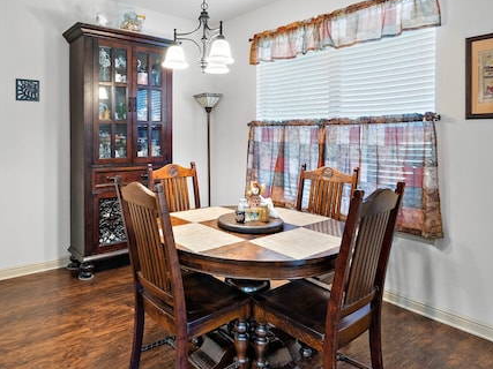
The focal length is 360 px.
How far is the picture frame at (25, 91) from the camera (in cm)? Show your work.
Endpoints: (14, 89), (39, 89)
True span ≈ 22.4 cm
Apparent span = 39 - 14 = 25 px
Distance from the camera = focal length * true span / apparent span = 360 * 22.4 / 25 = 322.6 cm
